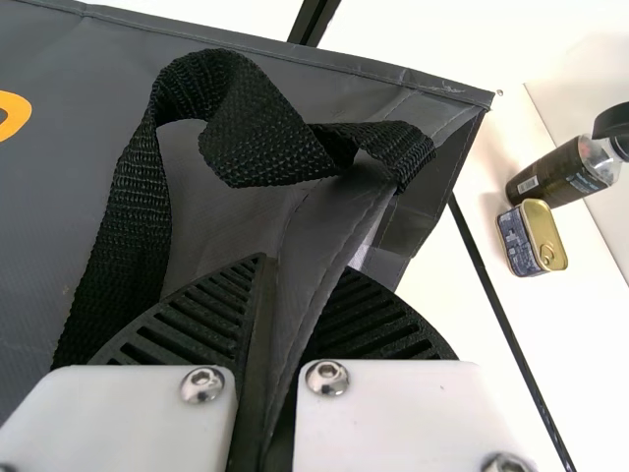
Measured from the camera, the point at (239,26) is 374 millimetres away.
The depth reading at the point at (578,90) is 625 millimetres.
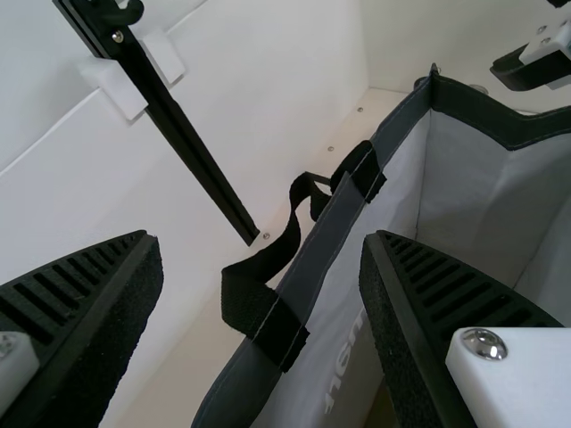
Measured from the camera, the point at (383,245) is 108 millimetres away.
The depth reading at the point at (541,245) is 300 millimetres.
